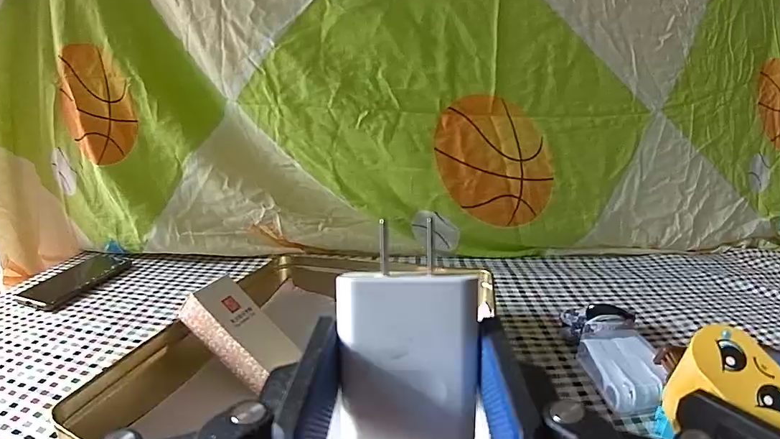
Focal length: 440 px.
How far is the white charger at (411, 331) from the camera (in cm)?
11.1
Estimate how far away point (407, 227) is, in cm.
54.7
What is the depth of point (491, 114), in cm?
50.4
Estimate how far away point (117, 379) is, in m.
0.19
